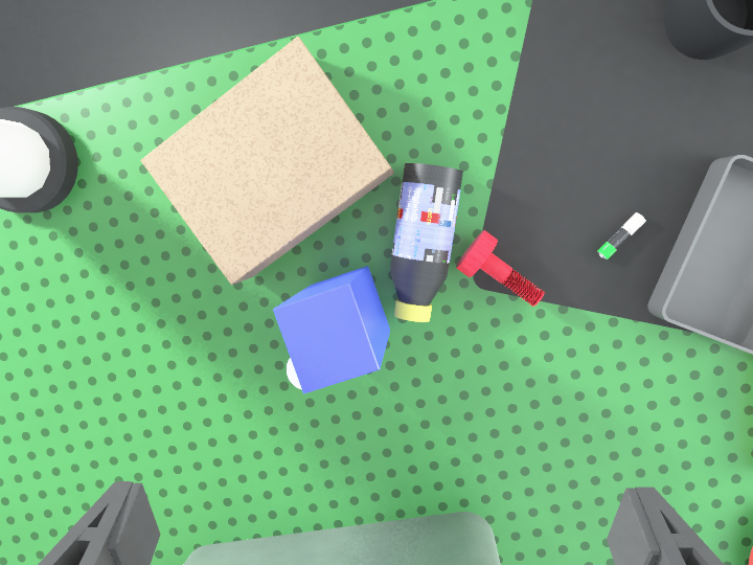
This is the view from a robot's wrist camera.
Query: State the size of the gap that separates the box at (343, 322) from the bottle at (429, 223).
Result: Approximately 0.010 m.
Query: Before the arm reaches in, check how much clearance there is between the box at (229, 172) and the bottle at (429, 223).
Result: Approximately 0.008 m.
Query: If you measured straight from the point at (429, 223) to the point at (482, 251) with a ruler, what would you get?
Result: Approximately 0.049 m.
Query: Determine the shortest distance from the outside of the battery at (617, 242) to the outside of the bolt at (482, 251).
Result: Approximately 0.057 m.
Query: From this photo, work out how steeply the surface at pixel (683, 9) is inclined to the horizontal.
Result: Approximately 88 deg.
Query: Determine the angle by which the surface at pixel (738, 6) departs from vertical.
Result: Approximately 90 deg.
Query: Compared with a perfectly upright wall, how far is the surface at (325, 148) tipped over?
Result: Approximately 90 deg.
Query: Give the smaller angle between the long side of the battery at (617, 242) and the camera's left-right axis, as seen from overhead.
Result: Approximately 47 deg.
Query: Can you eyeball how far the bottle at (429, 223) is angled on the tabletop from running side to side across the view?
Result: Approximately 82 deg.
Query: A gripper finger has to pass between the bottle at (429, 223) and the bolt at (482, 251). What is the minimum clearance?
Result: Approximately 0.006 m.
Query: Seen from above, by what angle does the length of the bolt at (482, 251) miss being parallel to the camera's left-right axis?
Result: Approximately 36 deg.
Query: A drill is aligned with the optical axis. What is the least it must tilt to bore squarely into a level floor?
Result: Approximately 8 deg.
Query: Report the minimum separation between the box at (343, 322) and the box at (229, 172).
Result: Approximately 0.035 m.
